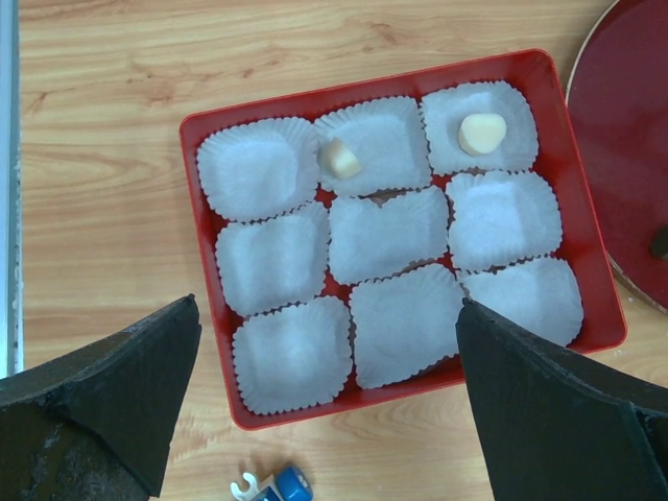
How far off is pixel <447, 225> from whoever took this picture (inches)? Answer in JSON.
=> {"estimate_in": 12.7}
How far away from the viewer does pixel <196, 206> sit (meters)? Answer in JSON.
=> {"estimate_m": 0.297}
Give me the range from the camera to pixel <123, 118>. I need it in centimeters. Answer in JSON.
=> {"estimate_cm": 34.5}
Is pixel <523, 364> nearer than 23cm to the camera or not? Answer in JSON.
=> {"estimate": true}
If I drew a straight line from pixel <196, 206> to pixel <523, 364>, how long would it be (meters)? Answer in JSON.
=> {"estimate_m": 0.244}
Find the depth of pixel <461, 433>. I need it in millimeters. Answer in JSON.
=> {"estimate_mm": 325}
